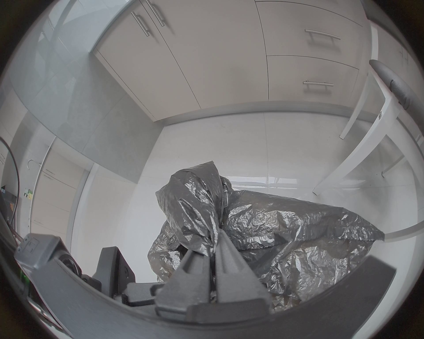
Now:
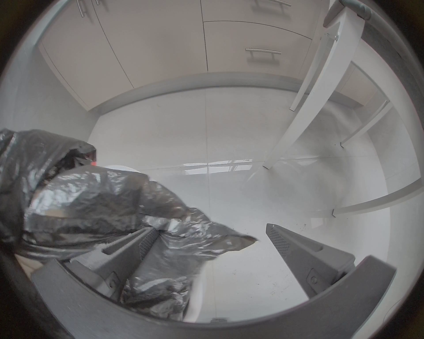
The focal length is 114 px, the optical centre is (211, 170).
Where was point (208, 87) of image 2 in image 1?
[266, 111]
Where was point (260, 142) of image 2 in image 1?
[312, 169]
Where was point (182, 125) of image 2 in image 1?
[246, 147]
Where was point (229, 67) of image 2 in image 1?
[287, 96]
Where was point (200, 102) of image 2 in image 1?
[260, 126]
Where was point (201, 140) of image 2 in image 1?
[262, 163]
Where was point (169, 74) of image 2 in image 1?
[234, 100]
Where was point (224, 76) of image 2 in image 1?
[281, 102]
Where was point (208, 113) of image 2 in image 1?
[268, 138]
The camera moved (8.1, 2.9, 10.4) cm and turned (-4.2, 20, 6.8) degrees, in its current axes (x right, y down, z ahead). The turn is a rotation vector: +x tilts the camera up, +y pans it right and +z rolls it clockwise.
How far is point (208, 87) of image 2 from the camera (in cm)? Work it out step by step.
Match in image 1: (266, 111)
Lens distortion: too large to triangulate
Estimated depth: about 54.2 cm
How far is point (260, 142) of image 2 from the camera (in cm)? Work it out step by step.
Match in image 1: (312, 169)
Lens distortion: too large to triangulate
Estimated depth: about 39.8 cm
